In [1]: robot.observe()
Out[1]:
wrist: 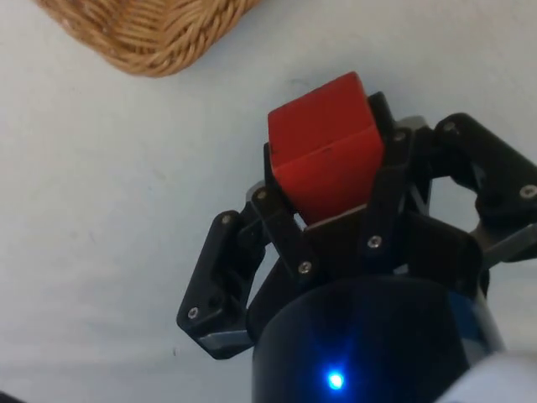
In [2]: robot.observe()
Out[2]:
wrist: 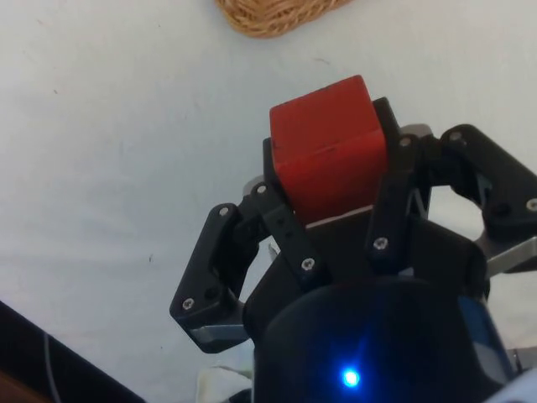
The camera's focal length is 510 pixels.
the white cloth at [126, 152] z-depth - 55.2 cm
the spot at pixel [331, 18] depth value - 46.2 cm
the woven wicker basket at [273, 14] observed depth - 39.8 cm
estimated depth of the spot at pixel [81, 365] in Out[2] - 84.1 cm
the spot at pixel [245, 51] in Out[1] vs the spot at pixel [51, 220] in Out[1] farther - The spot at pixel [51, 220] in Out[1]
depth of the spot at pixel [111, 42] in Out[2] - 46.8 cm
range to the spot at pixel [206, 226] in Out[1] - 43.0 cm
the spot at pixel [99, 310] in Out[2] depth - 73.9 cm
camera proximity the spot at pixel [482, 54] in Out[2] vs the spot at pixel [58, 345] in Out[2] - The spot at pixel [482, 54] in Out[2]
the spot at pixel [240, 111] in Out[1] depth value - 35.7 cm
